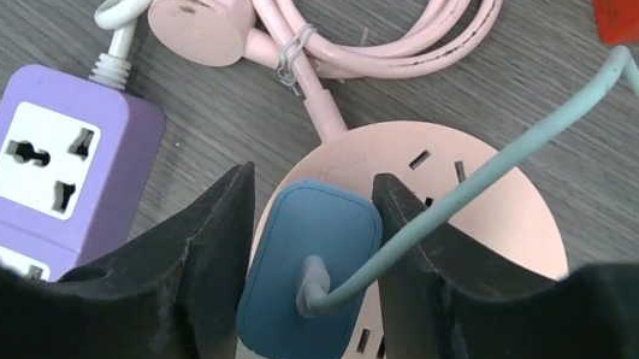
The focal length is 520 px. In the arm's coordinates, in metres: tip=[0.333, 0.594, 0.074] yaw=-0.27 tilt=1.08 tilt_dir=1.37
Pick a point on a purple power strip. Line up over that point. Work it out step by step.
Purple power strip: at (45, 216)
Spot straight below the gripper: (312, 183)
Gap right in the image ≈ -0.095 m
Gap up in the image ≈ -0.009 m
Image right, in the arm's axes = (cos(yaw), sin(yaw)) = (cos(-0.27), sin(-0.27)) = (0.964, -0.267)
Image up, in the arm's axes = (-sin(yaw), cos(yaw)) = (0.267, 0.964)
Move = gap right * image right + gap up * image up = -0.095 * (0.964, -0.267) + (-0.009) * (0.267, 0.964) = (-0.094, 0.017) m
Goal = tip + move = (0.333, 0.594) + (-0.094, 0.017) = (0.239, 0.611) m
Length of the move = sqrt((-0.094)^2 + 0.017^2) = 0.096 m
Lined up already (within 0.02 m)? 0.096 >= 0.02, so no
